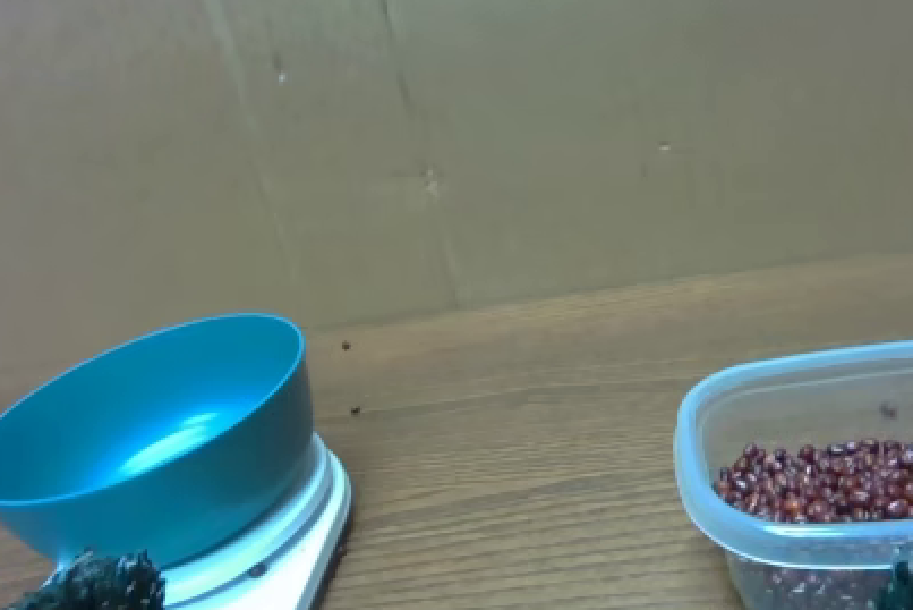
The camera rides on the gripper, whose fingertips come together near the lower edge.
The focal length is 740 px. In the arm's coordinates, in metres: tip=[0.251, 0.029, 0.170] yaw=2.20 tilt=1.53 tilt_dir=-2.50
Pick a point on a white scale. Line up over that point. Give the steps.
White scale: at (243, 592)
Where the gripper would land: below the picture
Error right in the picture ≈ -0.166 m
Error up in the picture ≈ 0.179 m
Picture right, in the arm's axes = (cos(yaw), sin(yaw)) = (cos(2.20), sin(2.20)) = (-0.589, 0.808)
Picture up, in the arm's axes = (-sin(yaw), cos(yaw)) = (-0.808, -0.589)
Move = error right * picture right + error up * picture up = -0.166 * (-0.589, 0.808) + 0.179 * (-0.808, -0.589) = (-0.047, -0.240) m
New position = tip + move = (0.251, 0.029) + (-0.047, -0.240) = (0.204, -0.211) m
Distance to move = sqrt((-0.047)^2 + (-0.240)^2) = 0.245 m
Already lined up (within 0.02 m)? 0.245 >= 0.02, so no
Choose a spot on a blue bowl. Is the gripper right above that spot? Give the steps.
Blue bowl: at (168, 395)
Where the gripper would land: below the picture
Error right in the picture ≈ -0.243 m
Error up in the picture ≈ 0.305 m
Picture right, in the arm's axes = (cos(yaw), sin(yaw)) = (cos(2.20), sin(2.20)) = (-0.589, 0.808)
Picture up, in the arm's axes = (-sin(yaw), cos(yaw)) = (-0.808, -0.589)
Move = error right * picture right + error up * picture up = -0.243 * (-0.589, 0.808) + 0.305 * (-0.808, -0.589) = (-0.103, -0.376) m
New position = tip + move = (0.251, 0.029) + (-0.103, -0.376) = (0.148, -0.347) m
Distance to move = sqrt((-0.103)^2 + (-0.376)^2) = 0.390 m
Lined up (within 0.02 m)? 0.390 >= 0.02, so no
